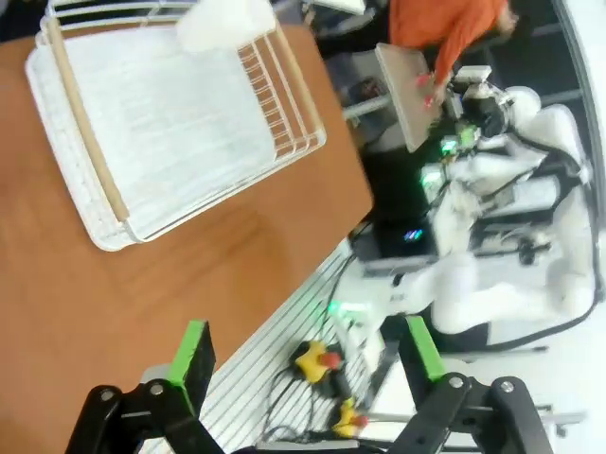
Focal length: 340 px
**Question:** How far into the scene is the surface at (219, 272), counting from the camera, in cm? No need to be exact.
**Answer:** 55

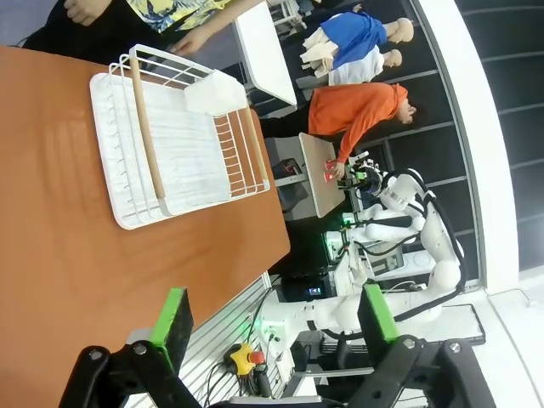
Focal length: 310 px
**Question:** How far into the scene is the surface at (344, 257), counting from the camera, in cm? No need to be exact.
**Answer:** 235

